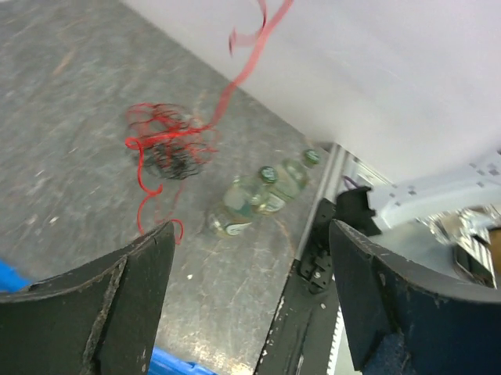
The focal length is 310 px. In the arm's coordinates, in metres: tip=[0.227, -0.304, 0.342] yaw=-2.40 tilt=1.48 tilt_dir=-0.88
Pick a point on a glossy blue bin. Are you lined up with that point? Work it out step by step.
Glossy blue bin: pixel (164, 363)
Where the gripper would land if it went straight down: (144, 334)
Gap right in the image: about 0.021 m
Gap up in the image: about -0.036 m
Image right, in the arm's axes = (cos(yaw), sin(yaw)) = (cos(-2.40), sin(-2.40)) = (-0.737, -0.675)
Image up, in the arm's axes = (-sin(yaw), cos(yaw)) = (0.675, -0.737)
Move = gap right * image right + gap up * image up = 0.021 * (-0.737, -0.675) + (-0.036) * (0.675, -0.737) = (-0.040, 0.012) m
Target = tip + move = (0.227, -0.304) + (-0.040, 0.012) = (0.187, -0.292) m
Distance to move = sqrt((-0.040)^2 + 0.012^2) = 0.042 m
Lined up (within 0.02 m)? 0.042 >= 0.02, so no
